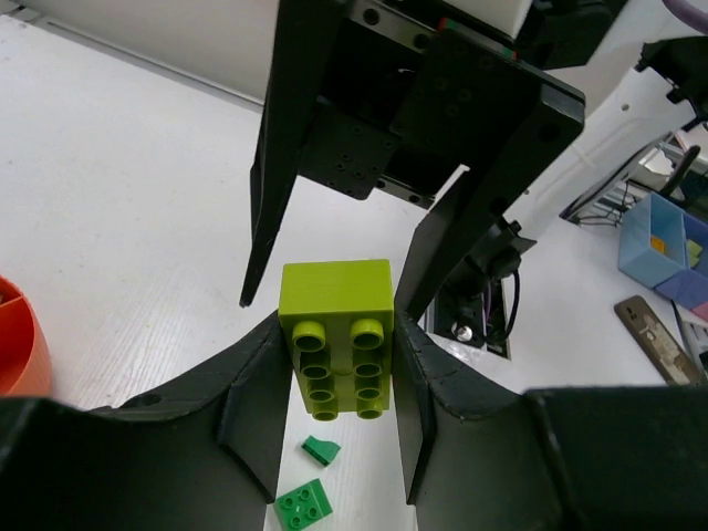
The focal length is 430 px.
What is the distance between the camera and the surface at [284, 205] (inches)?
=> 6.7
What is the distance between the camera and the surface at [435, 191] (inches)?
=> 8.1
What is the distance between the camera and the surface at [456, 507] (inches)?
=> 2.5
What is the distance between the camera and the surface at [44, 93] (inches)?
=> 22.5
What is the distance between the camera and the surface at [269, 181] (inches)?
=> 6.4
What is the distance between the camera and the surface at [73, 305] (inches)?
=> 16.7
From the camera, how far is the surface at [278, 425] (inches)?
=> 4.6
